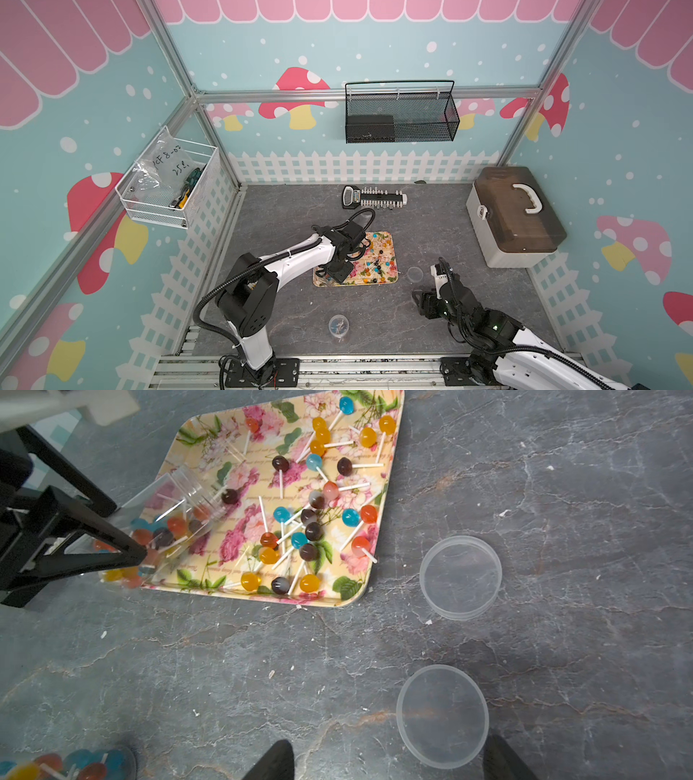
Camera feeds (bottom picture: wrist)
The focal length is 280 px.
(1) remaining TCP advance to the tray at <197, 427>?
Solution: Roughly 343 mm ahead of the tips.
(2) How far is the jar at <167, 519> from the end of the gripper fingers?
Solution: I estimate 304 mm.
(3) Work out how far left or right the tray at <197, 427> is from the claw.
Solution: 243 mm to the left.
